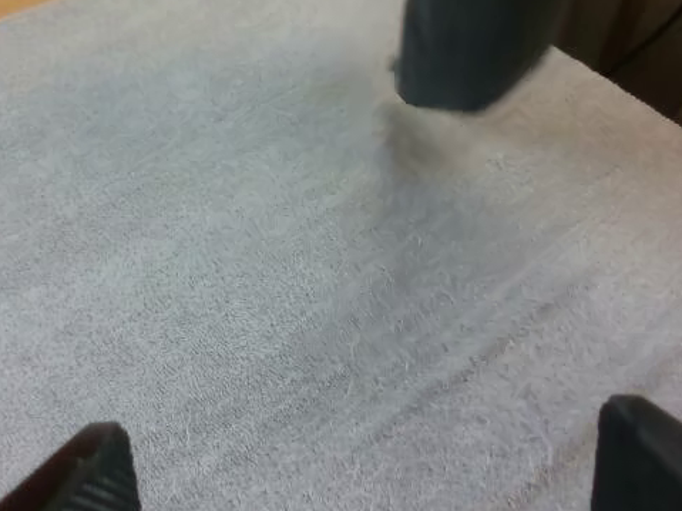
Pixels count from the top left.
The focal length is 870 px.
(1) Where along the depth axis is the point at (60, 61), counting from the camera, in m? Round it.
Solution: 0.61 m.
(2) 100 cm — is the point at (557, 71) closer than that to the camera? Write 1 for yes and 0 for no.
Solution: 1
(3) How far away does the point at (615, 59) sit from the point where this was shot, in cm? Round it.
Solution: 109 cm.
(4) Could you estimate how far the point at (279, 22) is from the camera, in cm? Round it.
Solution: 68 cm.
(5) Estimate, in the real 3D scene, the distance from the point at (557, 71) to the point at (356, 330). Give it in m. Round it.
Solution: 0.32 m.
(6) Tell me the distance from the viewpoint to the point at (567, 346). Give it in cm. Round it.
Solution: 52 cm.
